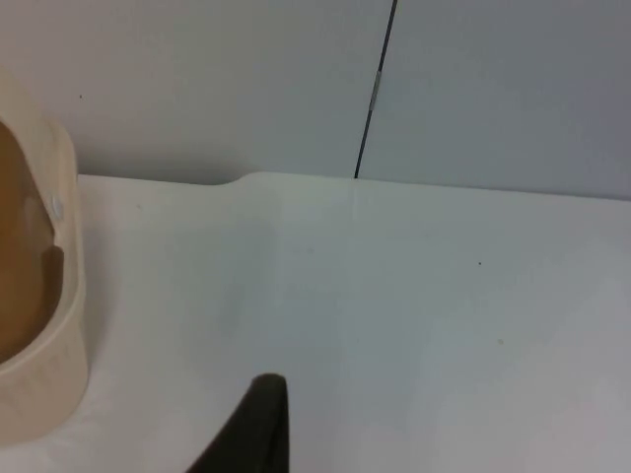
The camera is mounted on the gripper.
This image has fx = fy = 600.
Depth reading at the surface at (x=185, y=328)? Round it. Say it as you would aloud. fifty-five centimetres
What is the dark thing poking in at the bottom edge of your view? Your gripper's finger
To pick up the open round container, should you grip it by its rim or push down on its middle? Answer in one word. Rim
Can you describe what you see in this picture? A pale surface meets grey panels with a dark seam between them, with part of a cream rounded object with a brown interior on the left and a dark gripper tip at the bottom.
Estimate, in the real 3D scene, the distance from the surface at (x=306, y=381) to the surface at (x=185, y=328). Round it. Say it as you would aloud. twelve centimetres
Tell me the distance from the viewpoint to the grey partition wall at (x=444, y=90). Round it. Say it as you would aloud. fifty-nine centimetres
How far from the grey partition wall at (x=444, y=90) is the surface at (x=455, y=405)? Round it. Say it as you would aloud. thirty centimetres
